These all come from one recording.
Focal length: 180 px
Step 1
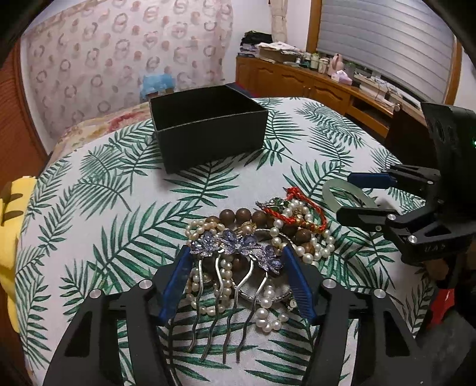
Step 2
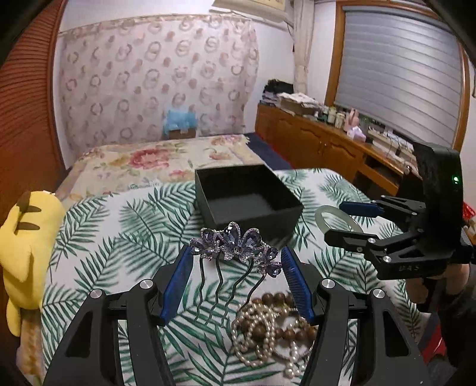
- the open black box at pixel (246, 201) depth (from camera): 0.329 m
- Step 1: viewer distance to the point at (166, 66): 1.459 m
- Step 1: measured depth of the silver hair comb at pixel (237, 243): 0.122 m
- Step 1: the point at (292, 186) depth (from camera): 0.196 m
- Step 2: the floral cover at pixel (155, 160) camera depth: 1.031 m
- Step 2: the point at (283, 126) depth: 1.821 m
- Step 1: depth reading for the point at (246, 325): 0.107 m
